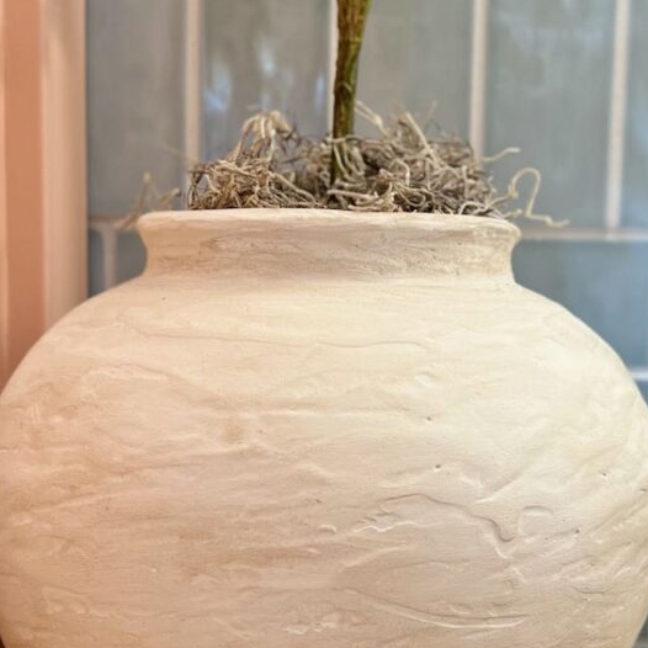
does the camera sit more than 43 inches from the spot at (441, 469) No.
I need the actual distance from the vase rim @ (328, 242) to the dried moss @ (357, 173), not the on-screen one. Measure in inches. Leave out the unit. 2.7
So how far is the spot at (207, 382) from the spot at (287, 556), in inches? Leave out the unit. 2.4
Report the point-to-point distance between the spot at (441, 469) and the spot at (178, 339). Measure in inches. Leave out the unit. 3.9
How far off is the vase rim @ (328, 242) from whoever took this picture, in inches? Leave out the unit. 22.1
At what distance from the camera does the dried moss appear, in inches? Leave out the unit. 24.6
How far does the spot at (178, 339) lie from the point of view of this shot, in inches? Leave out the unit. 21.4
